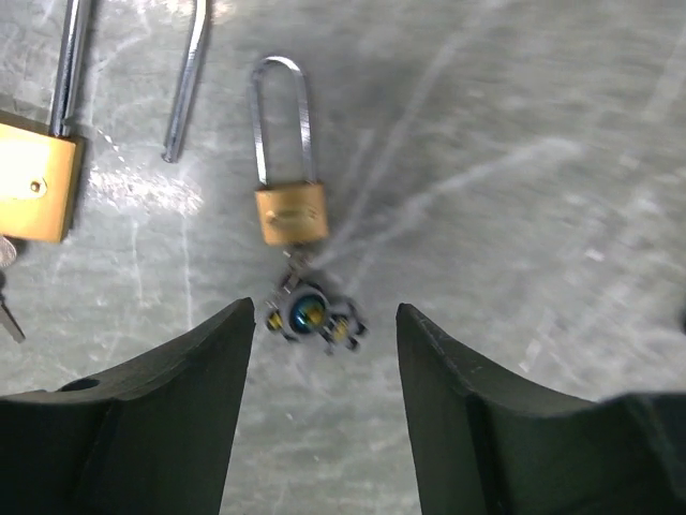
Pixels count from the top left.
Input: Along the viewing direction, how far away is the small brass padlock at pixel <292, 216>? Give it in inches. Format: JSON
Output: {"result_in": 7}
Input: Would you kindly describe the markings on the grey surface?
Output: The grey surface is mottled, with pale streaks and scuff-like marks.
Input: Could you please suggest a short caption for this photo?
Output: Gripper above padlocks on a grey surface
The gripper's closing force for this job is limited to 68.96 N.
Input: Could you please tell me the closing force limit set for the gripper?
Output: The gripper's closing force is limited to 68.96 N.
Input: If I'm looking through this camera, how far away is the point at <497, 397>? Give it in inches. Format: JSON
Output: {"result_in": 3}
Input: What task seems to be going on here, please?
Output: Possibly picking up a small item
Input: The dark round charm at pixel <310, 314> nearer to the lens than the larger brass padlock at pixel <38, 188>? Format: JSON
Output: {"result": false}
